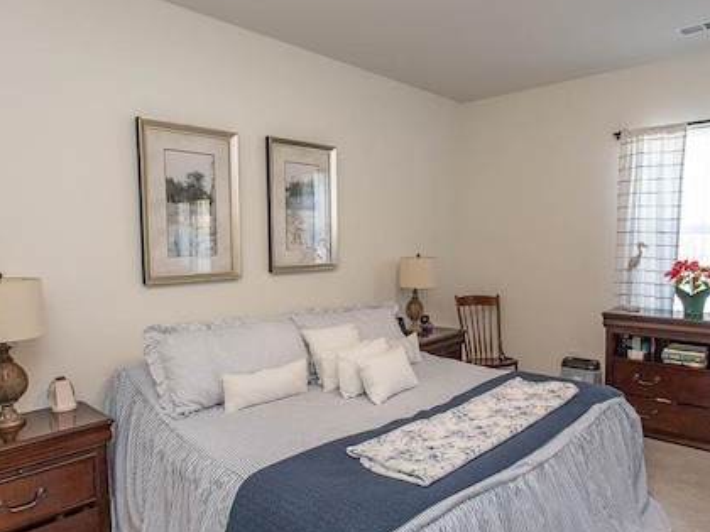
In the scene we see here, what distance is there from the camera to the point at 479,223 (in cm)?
505

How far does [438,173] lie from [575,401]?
9.72ft

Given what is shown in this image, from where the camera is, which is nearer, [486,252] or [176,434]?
[176,434]

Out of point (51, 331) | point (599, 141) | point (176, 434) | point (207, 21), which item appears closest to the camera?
point (176, 434)

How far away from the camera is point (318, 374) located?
120 inches

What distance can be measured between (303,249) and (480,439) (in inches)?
83.8

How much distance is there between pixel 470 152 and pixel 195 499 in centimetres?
407

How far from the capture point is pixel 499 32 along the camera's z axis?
3387 millimetres

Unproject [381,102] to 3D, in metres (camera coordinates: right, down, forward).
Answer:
(0.23, -1.35, 4.38)

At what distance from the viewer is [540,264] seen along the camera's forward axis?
182 inches

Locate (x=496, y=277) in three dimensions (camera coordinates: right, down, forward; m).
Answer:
(1.36, 0.12, 4.93)

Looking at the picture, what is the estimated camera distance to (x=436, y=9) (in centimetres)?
307

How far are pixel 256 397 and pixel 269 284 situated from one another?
1142mm

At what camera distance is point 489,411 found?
7.81ft

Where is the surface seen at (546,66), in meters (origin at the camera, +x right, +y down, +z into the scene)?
(1.50, -1.55, 4.02)

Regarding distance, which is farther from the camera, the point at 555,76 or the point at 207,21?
the point at 555,76

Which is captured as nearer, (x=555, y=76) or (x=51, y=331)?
(x=51, y=331)

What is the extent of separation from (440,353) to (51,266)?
105 inches

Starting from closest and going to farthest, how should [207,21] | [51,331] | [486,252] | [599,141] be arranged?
1. [51,331]
2. [207,21]
3. [599,141]
4. [486,252]

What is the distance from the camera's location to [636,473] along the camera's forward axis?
8.38ft

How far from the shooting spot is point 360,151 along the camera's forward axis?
424cm

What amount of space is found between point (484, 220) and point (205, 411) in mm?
3331

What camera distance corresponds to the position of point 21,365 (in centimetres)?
263
